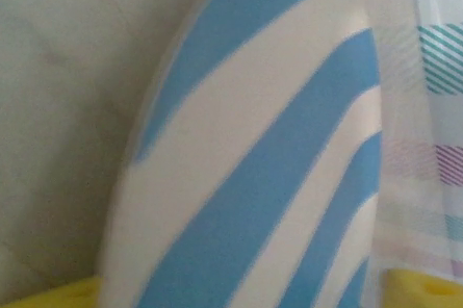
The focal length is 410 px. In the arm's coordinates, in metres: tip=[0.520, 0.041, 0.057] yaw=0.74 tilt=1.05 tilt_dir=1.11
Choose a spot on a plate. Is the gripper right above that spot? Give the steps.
Plate: at (250, 178)
Spot straight below the gripper: (178, 268)
Offset right in the picture ≈ 0.036 m
Offset up in the picture ≈ 0.016 m
Picture right, in the arm's axes = (cos(yaw), sin(yaw)) = (cos(0.74), sin(0.74)) = (0.738, 0.674)
Picture up, in the arm's axes = (-sin(yaw), cos(yaw)) = (-0.674, 0.738)
Move = offset right × picture right + offset up × picture up = 0.036 × (0.738, 0.674) + 0.016 × (-0.674, 0.738) = (0.016, 0.036) m
Goal = tip + move = (0.520, 0.041) + (0.016, 0.036) = (0.536, 0.077) m
Distance to move = √(0.016² + 0.036²) = 0.039 m
Lined up (within 0.02 m)? 0.039 ≥ 0.02, so no
